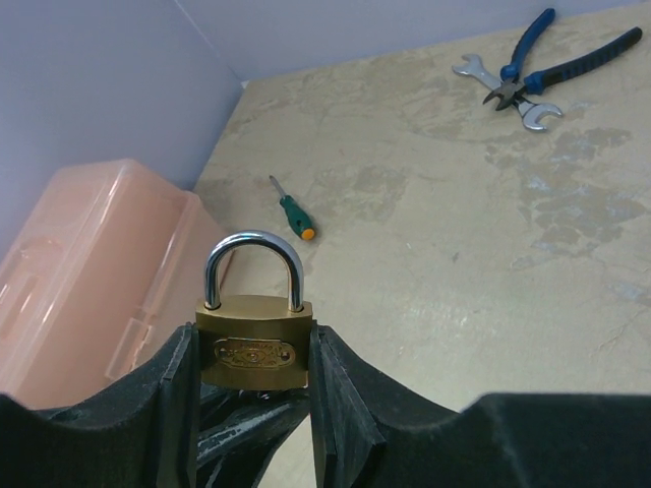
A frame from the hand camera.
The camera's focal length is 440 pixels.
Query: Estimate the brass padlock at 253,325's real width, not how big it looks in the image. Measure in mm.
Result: About 35 millimeters
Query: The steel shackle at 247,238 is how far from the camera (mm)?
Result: About 130 millimeters
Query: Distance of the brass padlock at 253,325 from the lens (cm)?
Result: About 13.2 centimeters
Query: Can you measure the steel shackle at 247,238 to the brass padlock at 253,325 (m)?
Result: About 0.026 meters
